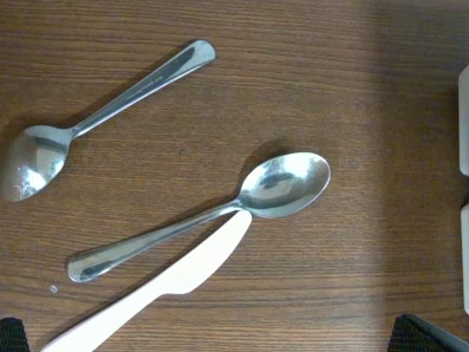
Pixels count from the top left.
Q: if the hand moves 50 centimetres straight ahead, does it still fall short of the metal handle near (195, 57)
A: no
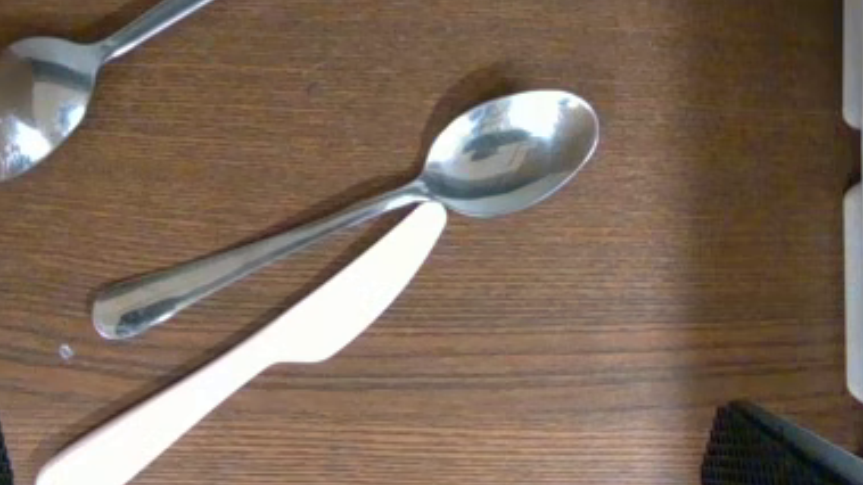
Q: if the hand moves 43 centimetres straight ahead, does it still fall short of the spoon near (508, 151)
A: no
